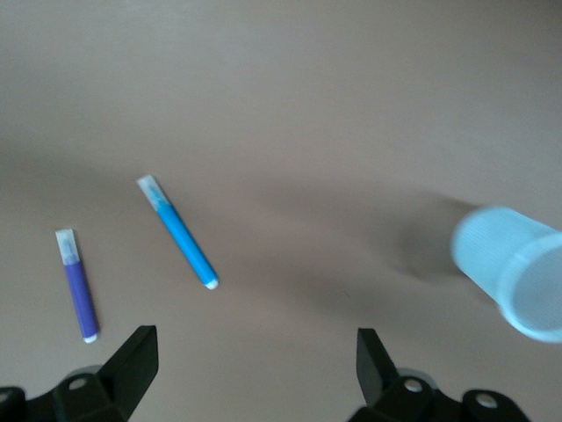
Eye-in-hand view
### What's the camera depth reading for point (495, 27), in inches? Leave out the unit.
11.7

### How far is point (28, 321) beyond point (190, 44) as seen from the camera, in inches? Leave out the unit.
3.2

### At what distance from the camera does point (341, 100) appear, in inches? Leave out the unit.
12.5

